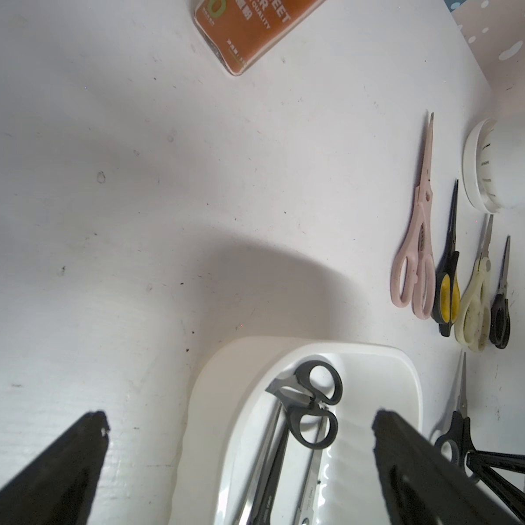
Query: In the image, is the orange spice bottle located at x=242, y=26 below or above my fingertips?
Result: above
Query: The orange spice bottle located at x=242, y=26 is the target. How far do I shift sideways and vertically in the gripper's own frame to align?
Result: 0.1cm right, then 12.0cm up
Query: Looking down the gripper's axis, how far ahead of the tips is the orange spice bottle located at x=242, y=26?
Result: 13.3cm
